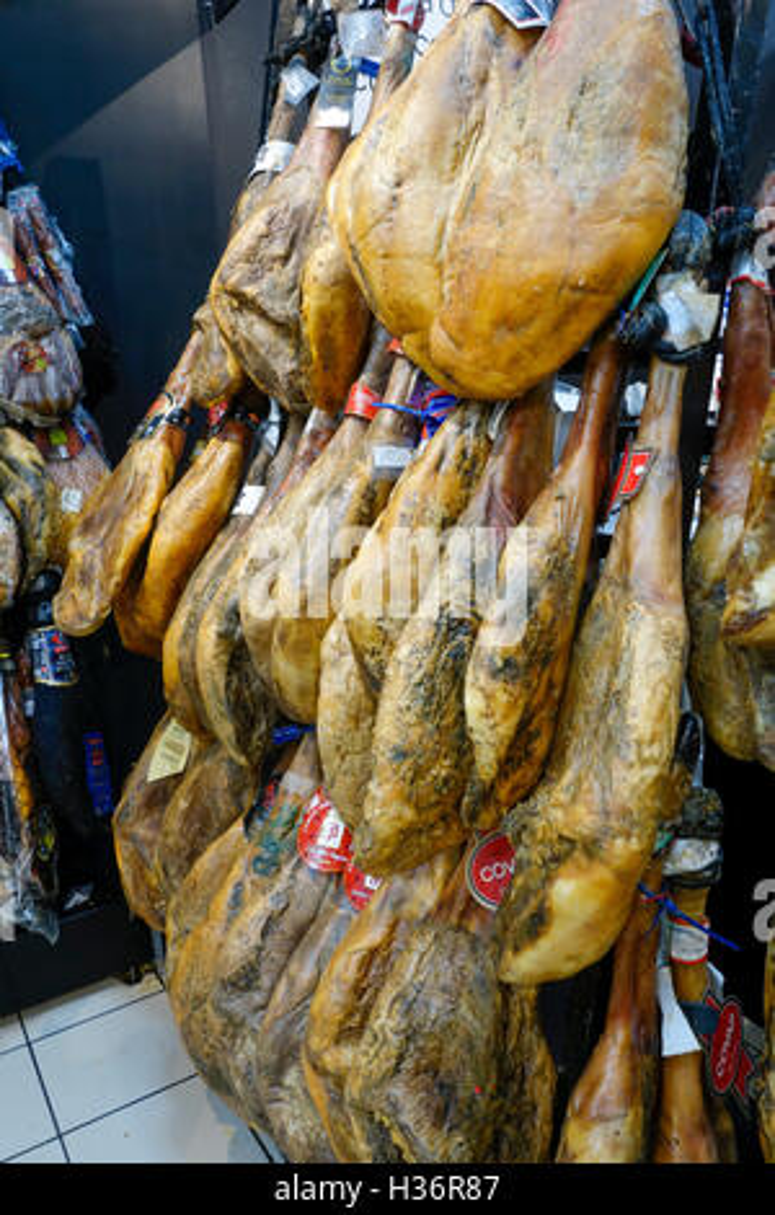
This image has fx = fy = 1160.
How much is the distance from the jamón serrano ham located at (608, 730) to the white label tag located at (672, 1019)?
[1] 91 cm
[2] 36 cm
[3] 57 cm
2

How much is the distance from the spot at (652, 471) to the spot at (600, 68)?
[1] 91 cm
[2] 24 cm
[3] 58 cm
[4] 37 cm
4

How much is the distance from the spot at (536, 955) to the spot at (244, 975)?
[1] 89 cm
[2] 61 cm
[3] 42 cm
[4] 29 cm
2

